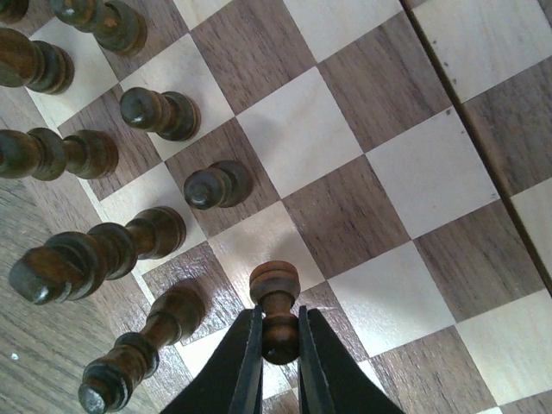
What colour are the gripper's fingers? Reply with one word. Black
If I'm looking through this camera, how far away is the point at x=340, y=17 (m)? 0.099 metres or so.
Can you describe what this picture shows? A gripper is at a dark wooden chess piece on a checkered wooden board, with several other dark pieces standing nearby.
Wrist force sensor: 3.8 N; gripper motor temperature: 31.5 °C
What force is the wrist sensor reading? The wrist force sensor reads 3.8 N.
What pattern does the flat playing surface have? Checkered light and dark squares
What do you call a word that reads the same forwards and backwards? A palindrome
